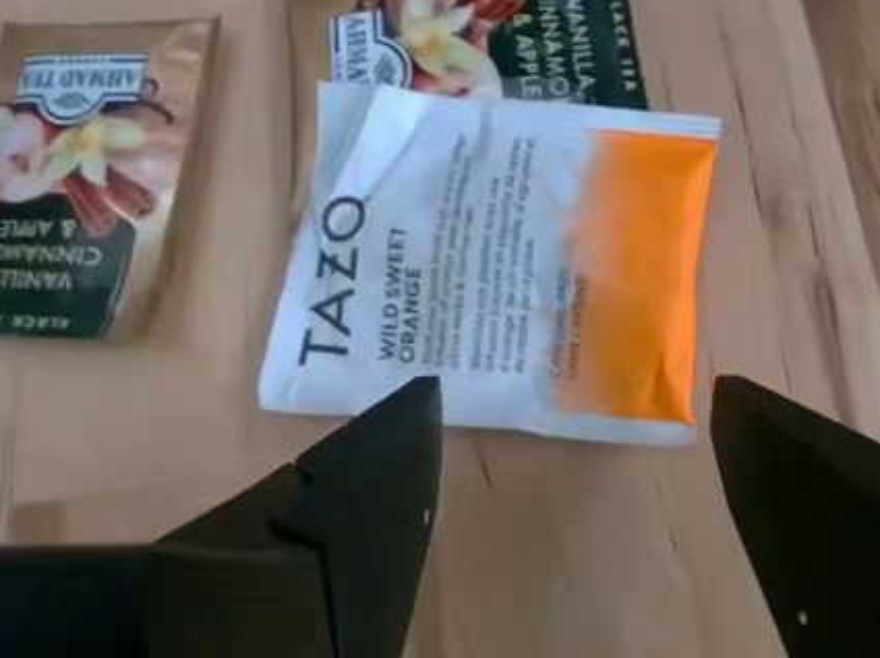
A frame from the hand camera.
To center on the brownish tea sachet at <42, 245>, the arm must translate left.
To aim directly at the brownish tea sachet at <42, 245>, the end effector must shift, in its own camera frame, up.
The axial distance from the jaws to the brownish tea sachet at <42, 245> is 4.0 cm.
